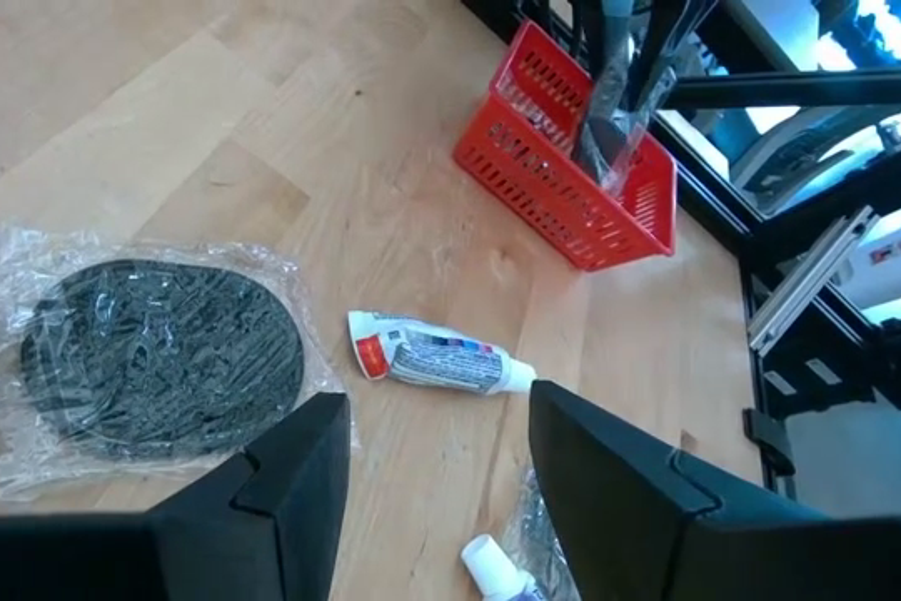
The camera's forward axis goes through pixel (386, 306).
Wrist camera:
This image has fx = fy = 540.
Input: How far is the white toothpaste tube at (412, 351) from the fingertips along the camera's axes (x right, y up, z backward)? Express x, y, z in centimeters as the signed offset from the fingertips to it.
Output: (0.2, -0.1, -13.3)
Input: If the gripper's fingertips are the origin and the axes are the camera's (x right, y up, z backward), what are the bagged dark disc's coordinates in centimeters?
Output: (-9.0, 0.3, -8.3)
